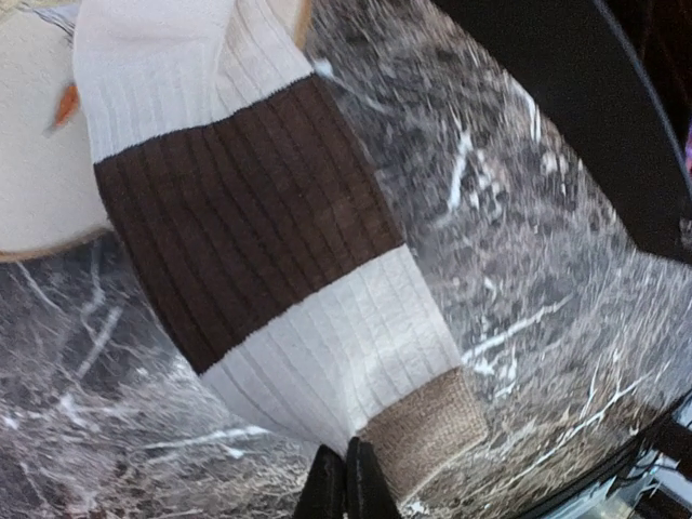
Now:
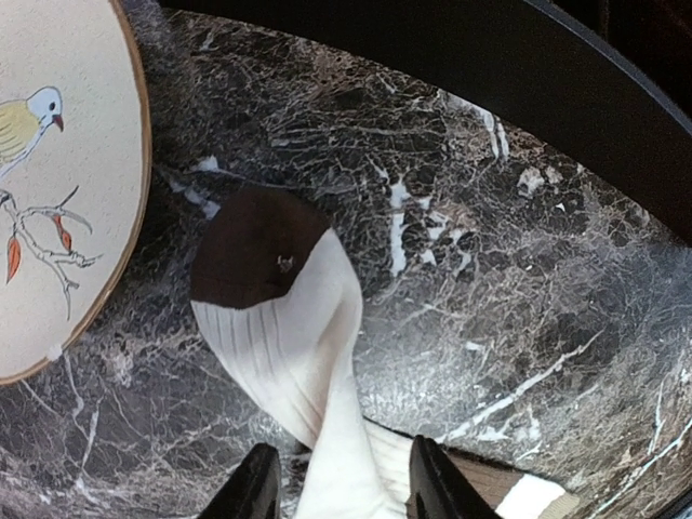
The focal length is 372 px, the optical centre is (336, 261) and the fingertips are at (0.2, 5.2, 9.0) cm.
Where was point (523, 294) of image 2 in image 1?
[528, 251]
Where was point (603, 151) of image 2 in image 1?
[601, 157]
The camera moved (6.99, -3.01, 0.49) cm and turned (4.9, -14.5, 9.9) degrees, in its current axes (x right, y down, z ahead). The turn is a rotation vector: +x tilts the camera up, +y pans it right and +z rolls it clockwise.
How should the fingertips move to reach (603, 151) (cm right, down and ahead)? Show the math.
Same point in image 1: (601, 157)
Lens distortion: too large to triangulate
Depth ≈ 13.2 cm
Right of the camera ≈ 12.0 cm
Down from the camera ≈ -4.9 cm
Offset = (right, down, depth) − fingertips = (12.0, -4.9, 13.2) − (0.2, 5.2, 9.0) = (11.8, -10.1, 4.2) cm
Would closing now pinch that exact spot? no
